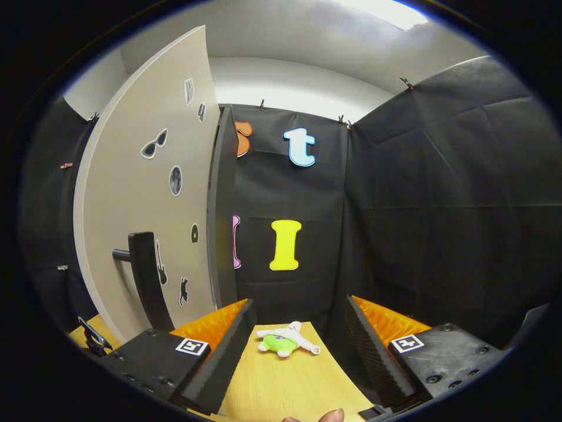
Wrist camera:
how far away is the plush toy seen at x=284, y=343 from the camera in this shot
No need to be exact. Roughly 24 centimetres from the viewpoint.
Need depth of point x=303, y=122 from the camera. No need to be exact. The depth is 53 centimetres.
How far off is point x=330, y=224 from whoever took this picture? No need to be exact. I'd say 53 centimetres.
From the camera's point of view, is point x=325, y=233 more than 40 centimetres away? yes
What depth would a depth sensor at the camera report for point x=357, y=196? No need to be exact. Close to 48 centimetres.
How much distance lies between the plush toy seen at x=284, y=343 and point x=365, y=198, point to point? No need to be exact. About 42 centimetres.
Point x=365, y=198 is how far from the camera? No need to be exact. 45 centimetres.
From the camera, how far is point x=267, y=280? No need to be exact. Roughly 47 centimetres from the viewpoint.
